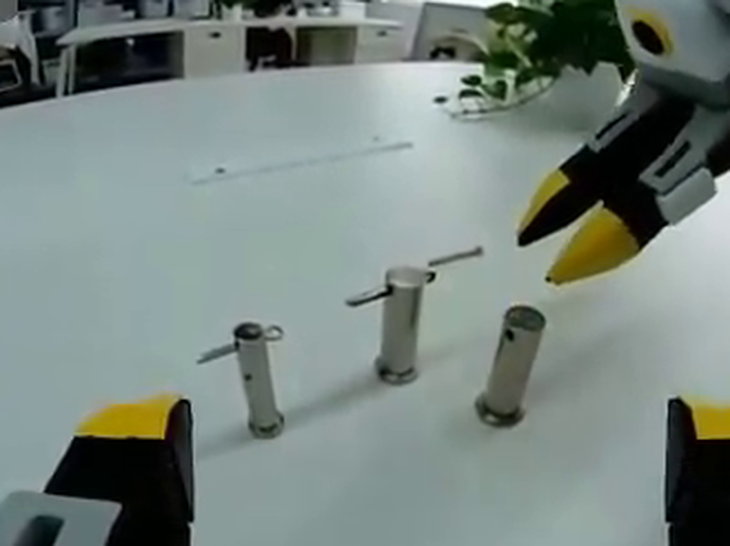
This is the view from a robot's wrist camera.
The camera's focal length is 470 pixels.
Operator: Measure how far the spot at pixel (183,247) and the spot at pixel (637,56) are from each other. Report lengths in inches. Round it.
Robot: ~14 inches.
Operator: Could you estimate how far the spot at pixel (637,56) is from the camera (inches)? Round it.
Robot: ~8 inches.
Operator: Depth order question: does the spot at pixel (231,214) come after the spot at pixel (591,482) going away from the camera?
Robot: Yes.
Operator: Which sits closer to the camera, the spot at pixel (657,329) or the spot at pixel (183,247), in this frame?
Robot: The spot at pixel (657,329).
